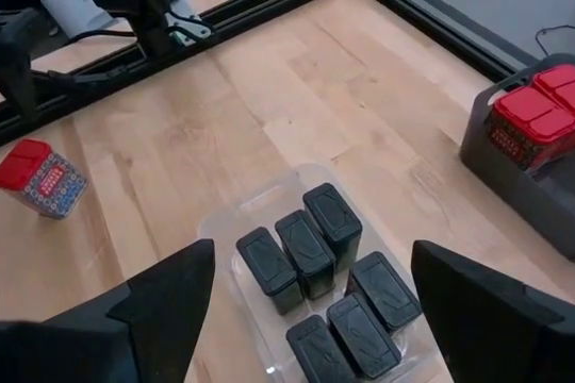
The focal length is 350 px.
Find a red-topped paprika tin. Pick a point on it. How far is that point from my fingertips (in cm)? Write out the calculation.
Where the fingertips would meet: at (315, 251), depth ≈ 10.9 cm
Red-topped paprika tin: at (34, 175), depth ≈ 38.5 cm
Ahead = object depth − fingertip depth = 38.5 − 10.9 = 27.6 cm
Right of the fingertips ≈ -29.0 cm
Down from the fingertips ≈ -3.8 cm
Straight-line distance = √(ahead² + right² + down²) = √(27.6² + (-29.0)² + (-3.8)²) = 40.2 cm
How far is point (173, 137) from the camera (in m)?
0.49
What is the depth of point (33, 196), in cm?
39.5
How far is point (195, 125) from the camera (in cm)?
49.5
